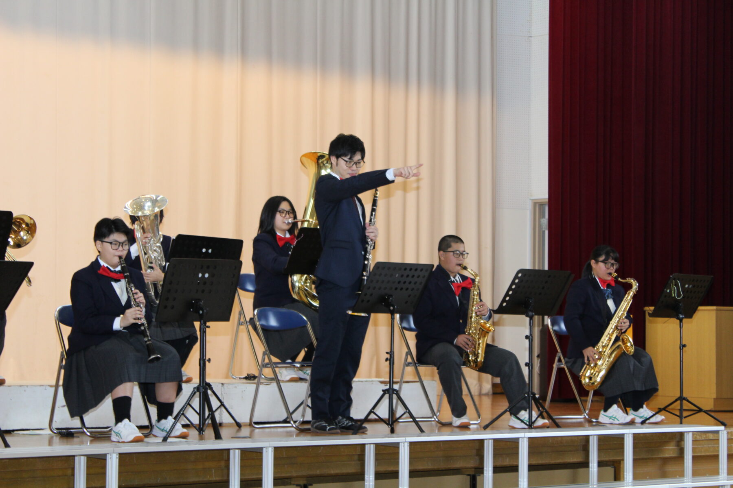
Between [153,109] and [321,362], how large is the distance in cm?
554

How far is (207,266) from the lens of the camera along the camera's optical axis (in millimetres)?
7909

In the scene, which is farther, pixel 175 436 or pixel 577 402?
pixel 577 402

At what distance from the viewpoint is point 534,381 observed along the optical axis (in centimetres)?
1600

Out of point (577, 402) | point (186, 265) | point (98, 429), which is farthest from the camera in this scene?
point (577, 402)

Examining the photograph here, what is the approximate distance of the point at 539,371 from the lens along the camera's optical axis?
1559 cm

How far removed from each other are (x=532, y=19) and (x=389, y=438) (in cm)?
951

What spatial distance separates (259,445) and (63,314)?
2044 mm

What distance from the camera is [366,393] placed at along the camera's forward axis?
1070cm

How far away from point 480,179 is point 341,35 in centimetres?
211

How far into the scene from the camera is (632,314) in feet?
49.6

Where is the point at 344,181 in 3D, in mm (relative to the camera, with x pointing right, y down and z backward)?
(-106, -296, -8116)

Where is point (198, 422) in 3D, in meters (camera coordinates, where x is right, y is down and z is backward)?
(-0.95, 1.01, -9.62)

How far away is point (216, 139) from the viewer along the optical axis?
14.0 meters

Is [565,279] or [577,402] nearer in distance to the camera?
[565,279]

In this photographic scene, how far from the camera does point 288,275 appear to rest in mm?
10181

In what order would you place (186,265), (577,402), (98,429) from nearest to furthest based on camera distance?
1. (186,265)
2. (98,429)
3. (577,402)

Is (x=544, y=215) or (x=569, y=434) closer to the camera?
(x=569, y=434)

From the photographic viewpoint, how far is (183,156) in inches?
542

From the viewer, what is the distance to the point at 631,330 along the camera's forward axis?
486 inches

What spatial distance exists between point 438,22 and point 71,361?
8.37 meters

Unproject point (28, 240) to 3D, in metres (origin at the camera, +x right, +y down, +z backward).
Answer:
(-1.94, -0.02, -9.78)

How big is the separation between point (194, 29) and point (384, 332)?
10.5 feet
